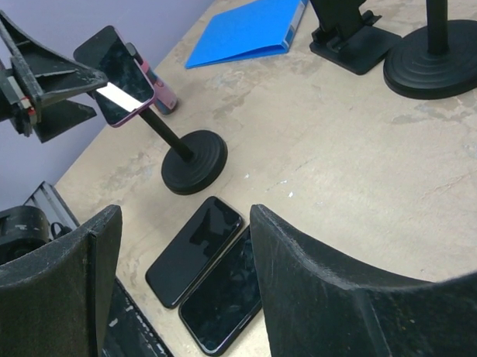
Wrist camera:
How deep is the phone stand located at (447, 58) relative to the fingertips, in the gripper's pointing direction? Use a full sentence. For the fingertips to be even with the phone stand located at (447, 58), the arm must advance 25.2 centimeters.
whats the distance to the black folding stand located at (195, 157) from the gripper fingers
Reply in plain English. Straight-line range from the fingertips to the black folding stand located at (195, 157): 35.9 centimeters.
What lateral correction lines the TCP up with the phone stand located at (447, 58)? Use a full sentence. To line the gripper up with the phone stand located at (447, 58), it needs to move 28.8 centimeters right.
